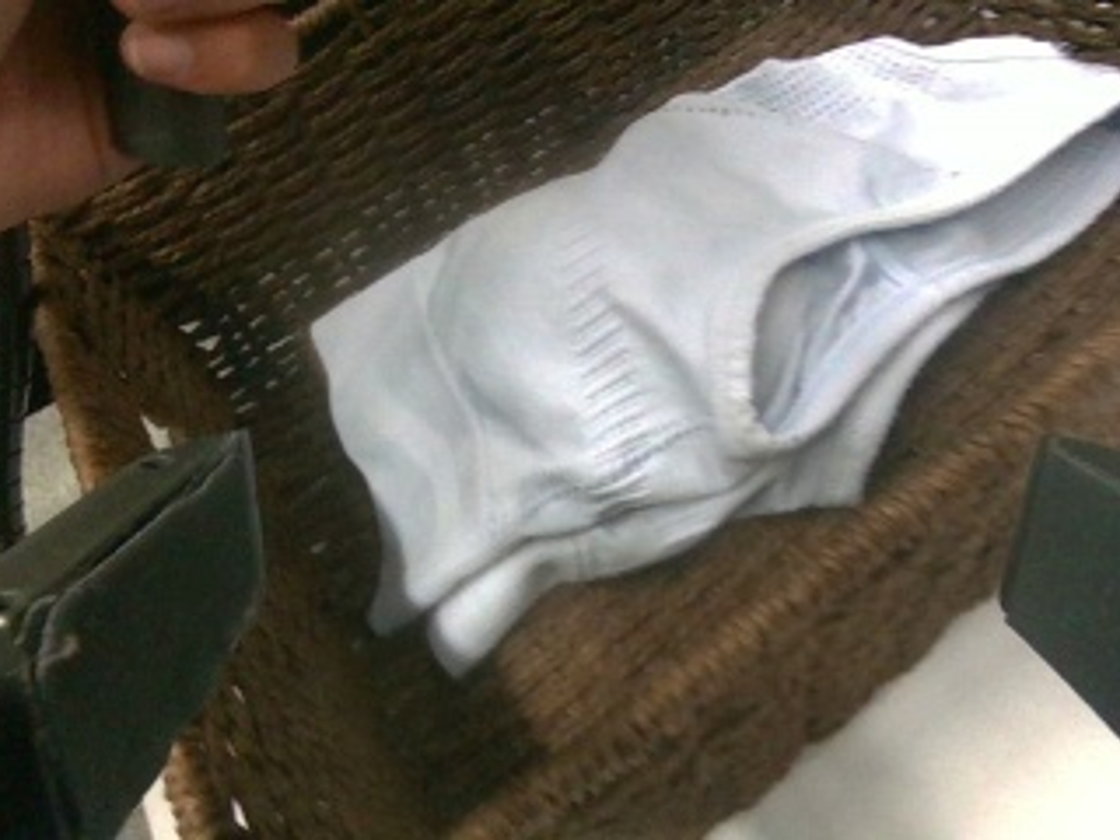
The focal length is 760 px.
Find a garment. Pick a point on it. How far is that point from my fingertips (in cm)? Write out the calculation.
Where the fingertips would meet: at (612, 463), depth ~ 11.2 cm
Garment: at (687, 299), depth ~ 21.6 cm
Forward = object depth - fingertip depth = 21.6 - 11.2 = 10.4 cm
Right of the fingertips ~ 3.0 cm
Down from the fingertips ~ -4.1 cm
Straight-line distance = sqrt(forward**2 + right**2 + down**2) = sqrt(10.4**2 + 3.0**2 + (-4.1)**2) = 11.6 cm
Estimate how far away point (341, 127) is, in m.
0.295
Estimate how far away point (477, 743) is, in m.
0.229
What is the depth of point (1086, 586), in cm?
7.5
